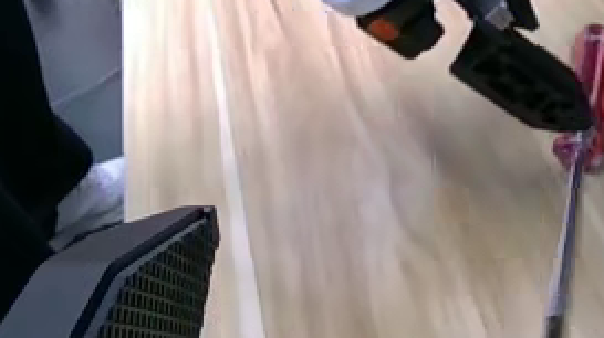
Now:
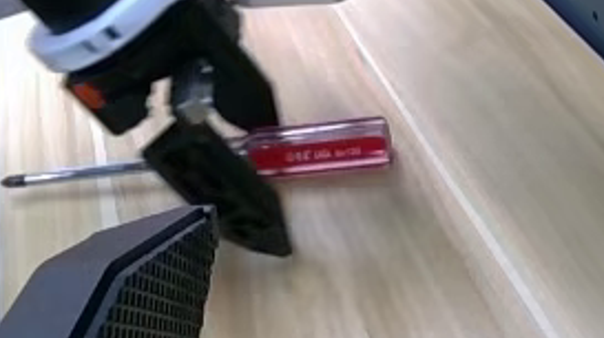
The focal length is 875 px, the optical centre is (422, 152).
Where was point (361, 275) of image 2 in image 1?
[477, 262]
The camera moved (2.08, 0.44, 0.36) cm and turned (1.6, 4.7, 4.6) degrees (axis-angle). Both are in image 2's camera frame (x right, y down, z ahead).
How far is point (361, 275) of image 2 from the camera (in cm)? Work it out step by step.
Same point in image 1: (477, 262)
Lens distortion: small
Corrected for the turn = (477, 262) rotated by (-1.6, -4.7, -4.6) degrees = (415, 285)
Shift in x = 415 - 361 = 54 px
Pixels from centre = 415 - 422 = -7 px
Depth = (focal length * move right - pixels from centre * move ahead) / shift = (875 * 2.08 - (-7) * 0.36) / 54 = (1820 - (-2.52)) / 54 = 1822.52 / 54 = 33.8 cm
